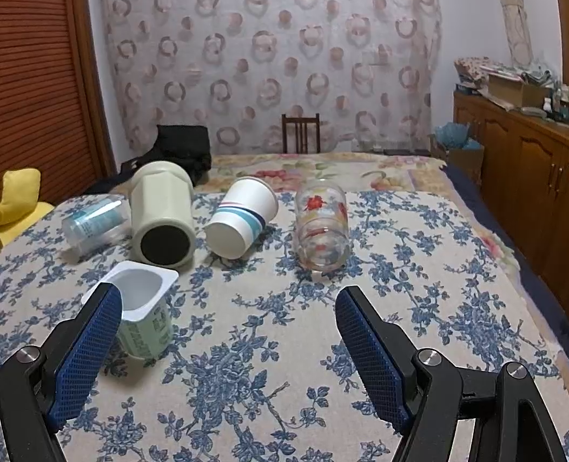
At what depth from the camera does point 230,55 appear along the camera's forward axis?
1.88m

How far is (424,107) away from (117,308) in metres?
2.23

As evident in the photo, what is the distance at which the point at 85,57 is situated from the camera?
110.3cm

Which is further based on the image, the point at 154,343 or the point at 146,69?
the point at 146,69

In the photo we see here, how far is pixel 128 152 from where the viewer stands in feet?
7.29

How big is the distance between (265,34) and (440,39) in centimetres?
115.9

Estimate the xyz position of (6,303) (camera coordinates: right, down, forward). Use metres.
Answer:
(-0.311, 0.095, 0.277)

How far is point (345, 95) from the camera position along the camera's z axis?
1974mm

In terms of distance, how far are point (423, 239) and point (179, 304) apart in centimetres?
29.0

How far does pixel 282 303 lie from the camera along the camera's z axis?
0.30m

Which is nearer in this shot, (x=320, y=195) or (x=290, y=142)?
(x=320, y=195)

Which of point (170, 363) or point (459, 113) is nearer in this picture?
point (170, 363)

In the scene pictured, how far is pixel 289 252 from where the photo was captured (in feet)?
1.24

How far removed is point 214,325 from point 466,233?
32.6 centimetres

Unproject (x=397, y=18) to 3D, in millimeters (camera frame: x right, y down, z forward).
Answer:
(762, -1274, 1682)

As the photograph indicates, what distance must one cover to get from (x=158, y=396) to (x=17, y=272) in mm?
287

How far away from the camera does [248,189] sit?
384 millimetres

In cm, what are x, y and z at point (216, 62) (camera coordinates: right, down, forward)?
(-40.8, -107.5, 190.0)

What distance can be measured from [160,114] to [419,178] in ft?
5.69

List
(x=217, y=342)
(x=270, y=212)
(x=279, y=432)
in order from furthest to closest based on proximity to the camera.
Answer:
(x=270, y=212), (x=217, y=342), (x=279, y=432)

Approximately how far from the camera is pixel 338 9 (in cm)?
170.2

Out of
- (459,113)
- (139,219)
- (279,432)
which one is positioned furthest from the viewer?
(459,113)

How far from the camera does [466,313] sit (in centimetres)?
27.4
